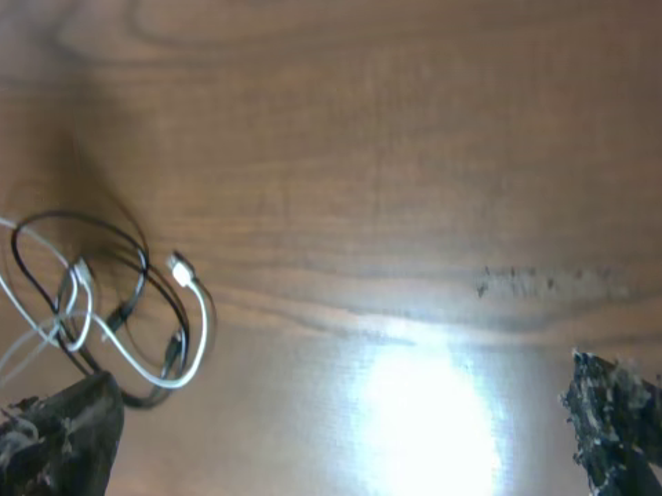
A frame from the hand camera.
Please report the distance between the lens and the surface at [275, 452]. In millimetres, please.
373 millimetres
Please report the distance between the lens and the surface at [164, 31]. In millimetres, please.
335 millimetres
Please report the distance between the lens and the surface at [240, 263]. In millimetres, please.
349 millimetres
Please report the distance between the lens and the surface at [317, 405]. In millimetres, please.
347 millimetres
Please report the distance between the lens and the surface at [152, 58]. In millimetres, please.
345 millimetres
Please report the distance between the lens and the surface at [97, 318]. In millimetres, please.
428 millimetres
